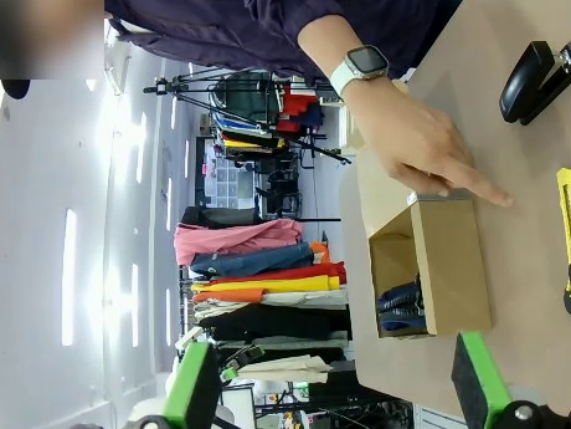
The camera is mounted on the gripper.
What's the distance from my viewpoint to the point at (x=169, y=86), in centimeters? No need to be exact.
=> About 286 cm from the camera.
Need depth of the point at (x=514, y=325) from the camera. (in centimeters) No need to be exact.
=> Depth: 49 cm.
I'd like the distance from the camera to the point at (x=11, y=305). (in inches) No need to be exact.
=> I'd estimate 96 in.
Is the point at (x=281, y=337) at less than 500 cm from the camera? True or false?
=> true
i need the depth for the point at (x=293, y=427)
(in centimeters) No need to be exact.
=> Approximately 331 cm.
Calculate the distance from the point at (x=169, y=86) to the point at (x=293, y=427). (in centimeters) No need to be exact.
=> Just about 269 cm.
